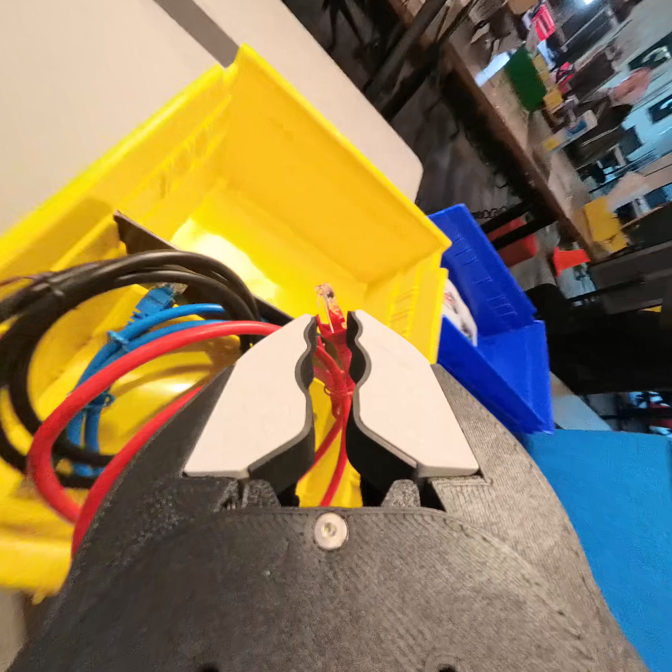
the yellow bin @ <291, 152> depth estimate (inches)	9.0
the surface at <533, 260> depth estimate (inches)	126.9
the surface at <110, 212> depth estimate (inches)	5.3
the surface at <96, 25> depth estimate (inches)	9.1
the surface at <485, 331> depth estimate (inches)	21.9
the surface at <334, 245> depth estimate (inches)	11.6
